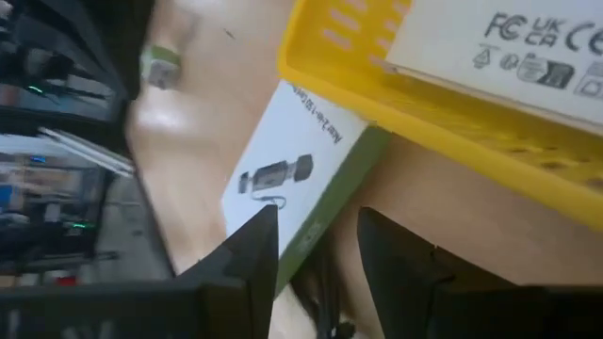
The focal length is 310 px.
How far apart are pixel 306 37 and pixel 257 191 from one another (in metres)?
0.091

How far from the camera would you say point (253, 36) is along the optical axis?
23.9 cm

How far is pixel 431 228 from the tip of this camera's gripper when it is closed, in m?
0.041

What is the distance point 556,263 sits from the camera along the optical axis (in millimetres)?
90

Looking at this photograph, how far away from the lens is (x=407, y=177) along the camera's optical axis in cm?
12.9

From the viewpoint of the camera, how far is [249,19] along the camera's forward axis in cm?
24.7

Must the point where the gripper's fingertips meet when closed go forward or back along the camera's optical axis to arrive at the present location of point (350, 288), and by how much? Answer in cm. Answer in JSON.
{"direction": "forward", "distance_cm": 3.4}

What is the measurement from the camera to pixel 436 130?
6.4cm

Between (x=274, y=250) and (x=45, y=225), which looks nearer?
(x=274, y=250)

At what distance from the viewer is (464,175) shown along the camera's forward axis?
112 millimetres

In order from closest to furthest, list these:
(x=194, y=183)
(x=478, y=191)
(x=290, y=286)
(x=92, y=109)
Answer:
(x=478, y=191)
(x=290, y=286)
(x=194, y=183)
(x=92, y=109)

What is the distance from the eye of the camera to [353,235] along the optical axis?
14.6 cm

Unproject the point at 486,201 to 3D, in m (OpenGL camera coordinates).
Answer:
(0.064, -0.011, -0.106)

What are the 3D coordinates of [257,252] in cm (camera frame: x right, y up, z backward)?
(-0.9, -1.8, -6.7)

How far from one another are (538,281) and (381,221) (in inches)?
2.04

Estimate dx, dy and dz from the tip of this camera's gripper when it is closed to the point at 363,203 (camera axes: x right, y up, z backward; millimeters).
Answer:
(18, 2, -35)

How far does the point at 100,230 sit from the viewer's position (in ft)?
2.005

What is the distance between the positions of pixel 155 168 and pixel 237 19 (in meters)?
0.222

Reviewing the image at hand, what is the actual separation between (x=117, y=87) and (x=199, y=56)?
0.419 ft

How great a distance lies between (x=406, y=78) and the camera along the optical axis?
0.389 ft

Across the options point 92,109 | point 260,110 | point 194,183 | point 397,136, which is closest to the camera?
point 397,136

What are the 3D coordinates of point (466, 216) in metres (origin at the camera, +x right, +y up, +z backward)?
(0.059, -0.017, -0.110)

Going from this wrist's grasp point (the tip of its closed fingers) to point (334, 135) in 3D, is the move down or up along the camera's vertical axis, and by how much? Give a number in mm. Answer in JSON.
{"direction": "up", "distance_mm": 33}

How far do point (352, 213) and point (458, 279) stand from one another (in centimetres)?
8.6

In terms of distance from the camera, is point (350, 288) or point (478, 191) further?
point (350, 288)
